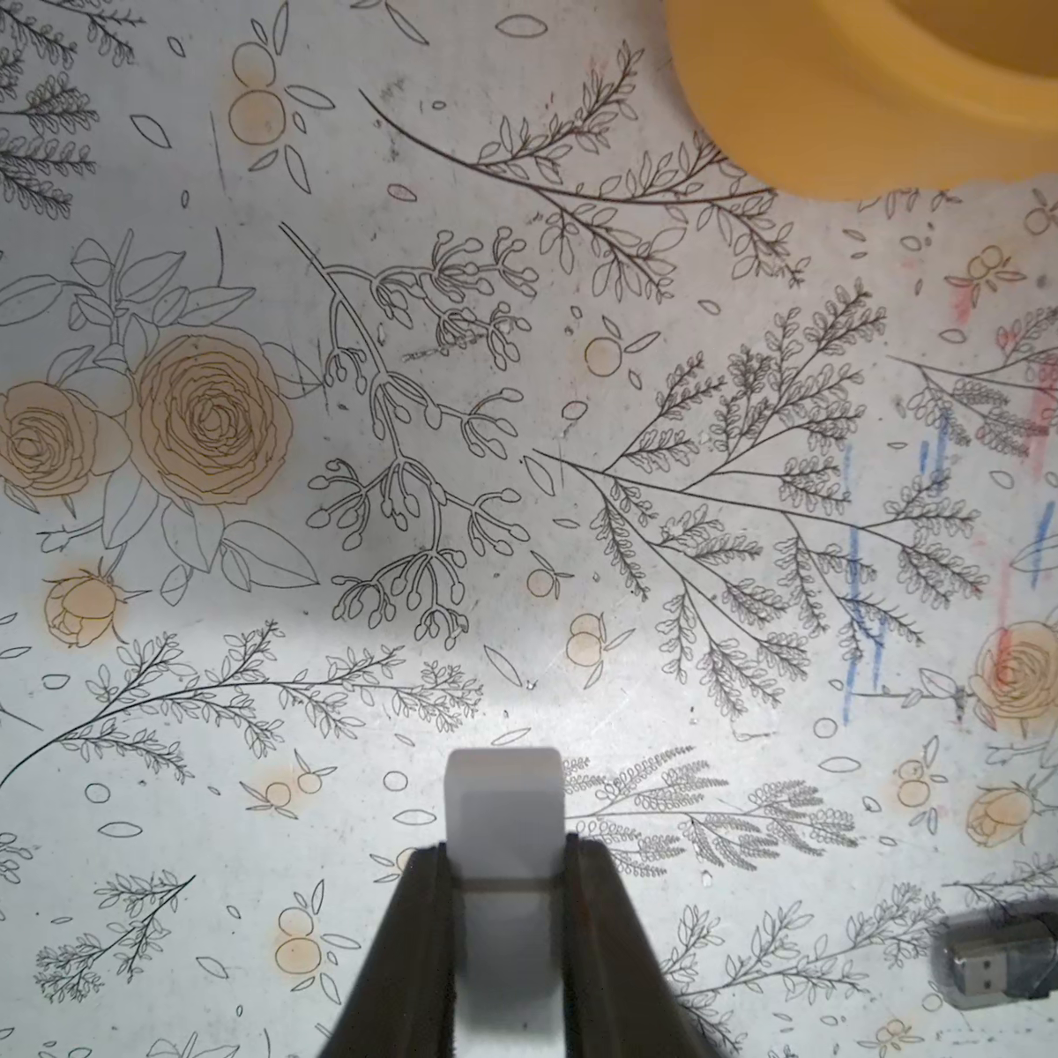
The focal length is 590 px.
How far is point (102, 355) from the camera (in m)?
0.14
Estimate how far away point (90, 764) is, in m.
0.16
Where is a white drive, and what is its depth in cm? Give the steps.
Location: (502, 795)
Edges: (458, 903), (557, 902)
Size in the image = √((557 − 458)² + (903 − 902)²) = 99 px
Actual size ≈ 1.4 cm
Distance = focal length × actual size / size in the image = 590 × 1.4 / 99 = 8.3 cm
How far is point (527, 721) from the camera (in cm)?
15.7
